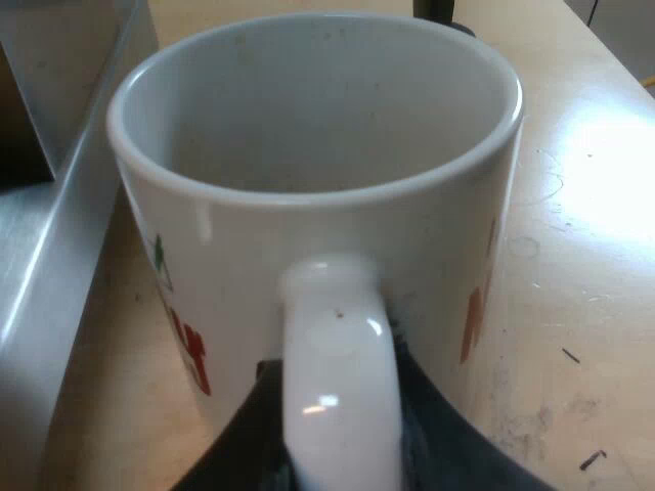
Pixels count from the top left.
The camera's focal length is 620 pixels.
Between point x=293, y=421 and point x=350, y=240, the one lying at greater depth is point x=350, y=240.
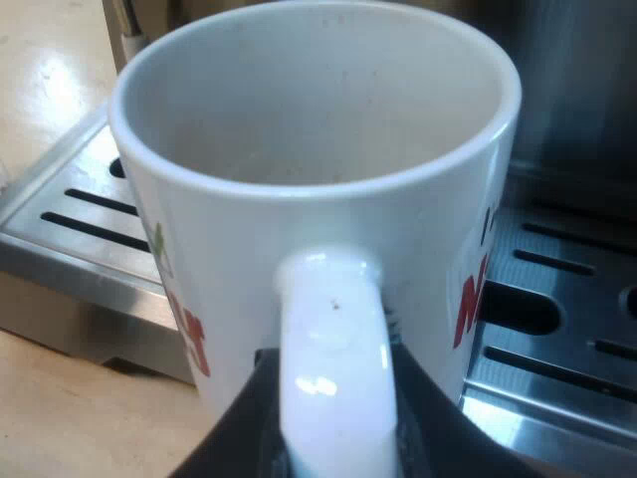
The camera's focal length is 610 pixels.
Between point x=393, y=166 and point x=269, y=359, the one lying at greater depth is point x=393, y=166.
